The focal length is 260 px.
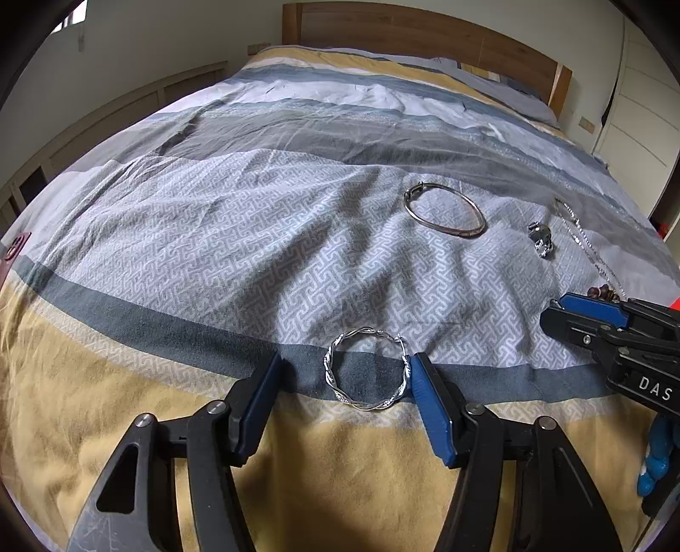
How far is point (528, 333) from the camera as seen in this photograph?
0.12 metres

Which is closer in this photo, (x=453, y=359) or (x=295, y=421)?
(x=295, y=421)

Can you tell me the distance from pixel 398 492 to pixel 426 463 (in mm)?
16

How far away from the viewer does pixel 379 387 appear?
0.10 m

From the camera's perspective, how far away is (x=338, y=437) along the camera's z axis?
87 mm

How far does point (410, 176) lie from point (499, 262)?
0.11 metres

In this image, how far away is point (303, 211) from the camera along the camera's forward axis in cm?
16.0

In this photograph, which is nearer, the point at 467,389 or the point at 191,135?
the point at 467,389

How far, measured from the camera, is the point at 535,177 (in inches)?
11.13

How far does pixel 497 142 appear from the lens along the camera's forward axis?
0.36 metres

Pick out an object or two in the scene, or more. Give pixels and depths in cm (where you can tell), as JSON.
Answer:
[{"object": "twisted silver hoop", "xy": [366, 370]}, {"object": "bedspread", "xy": [264, 238], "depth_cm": 14.3}]

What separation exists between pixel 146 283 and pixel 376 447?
0.14m

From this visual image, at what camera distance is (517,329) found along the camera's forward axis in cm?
12.5

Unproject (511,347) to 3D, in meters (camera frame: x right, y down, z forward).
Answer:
(0.088, 0.031, 0.117)

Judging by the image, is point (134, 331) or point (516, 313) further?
point (516, 313)

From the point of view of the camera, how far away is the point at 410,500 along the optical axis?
7.2 centimetres

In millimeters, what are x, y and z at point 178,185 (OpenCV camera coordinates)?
(-146, -91, 183)

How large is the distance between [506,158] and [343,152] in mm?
264
